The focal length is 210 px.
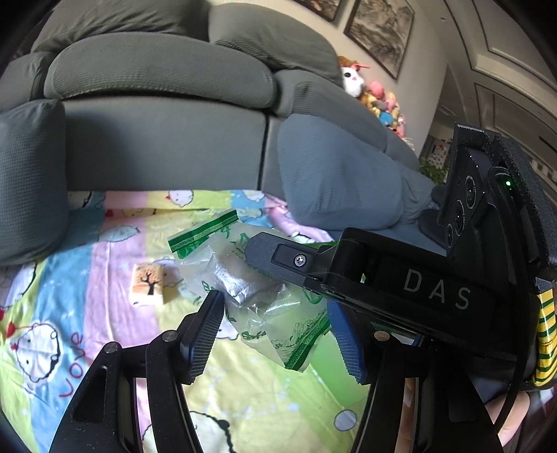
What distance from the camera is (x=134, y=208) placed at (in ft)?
1.49

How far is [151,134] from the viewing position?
0.44 meters

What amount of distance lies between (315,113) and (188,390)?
2.592ft

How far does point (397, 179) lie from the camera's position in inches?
33.06

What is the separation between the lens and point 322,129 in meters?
0.56

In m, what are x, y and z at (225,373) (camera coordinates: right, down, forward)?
(-0.062, 0.163, 0.217)

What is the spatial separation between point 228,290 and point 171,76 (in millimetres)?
549

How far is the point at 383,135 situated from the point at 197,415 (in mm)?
1230

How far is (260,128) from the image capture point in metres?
0.62

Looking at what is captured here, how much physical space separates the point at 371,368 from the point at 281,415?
202mm

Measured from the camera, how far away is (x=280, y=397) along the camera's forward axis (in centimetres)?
20.5

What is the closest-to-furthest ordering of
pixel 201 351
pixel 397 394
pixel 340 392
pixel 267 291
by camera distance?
pixel 397 394 → pixel 201 351 → pixel 267 291 → pixel 340 392

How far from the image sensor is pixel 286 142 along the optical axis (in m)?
0.58

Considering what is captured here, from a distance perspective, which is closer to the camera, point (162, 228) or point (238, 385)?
point (238, 385)

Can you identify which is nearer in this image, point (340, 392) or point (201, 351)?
point (201, 351)

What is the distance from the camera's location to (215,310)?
0.10m

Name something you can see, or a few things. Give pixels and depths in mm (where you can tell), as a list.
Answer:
- soft toys (379, 101): 947 mm
- clear plastic bag (257, 289)
- grey sofa (163, 139): 463 mm
- bright cartoon-print sheet (104, 278): 271 mm
- small tree-print box (148, 284): 270 mm

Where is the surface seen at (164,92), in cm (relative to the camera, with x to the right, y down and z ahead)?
(-29.6, -38.4, 41.4)
